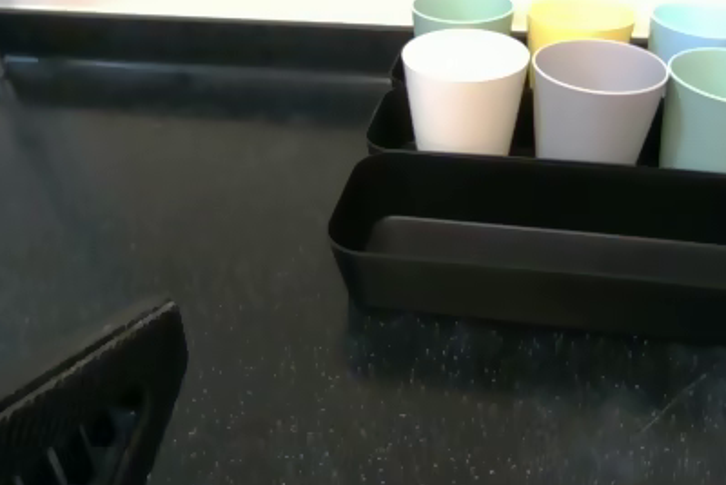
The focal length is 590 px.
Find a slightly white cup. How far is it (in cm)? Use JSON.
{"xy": [463, 106], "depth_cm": 33.4}
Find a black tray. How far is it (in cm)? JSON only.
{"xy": [676, 255], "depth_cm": 32.8}
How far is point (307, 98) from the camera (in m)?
0.499
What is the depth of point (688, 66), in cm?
35.0
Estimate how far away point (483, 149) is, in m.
0.359
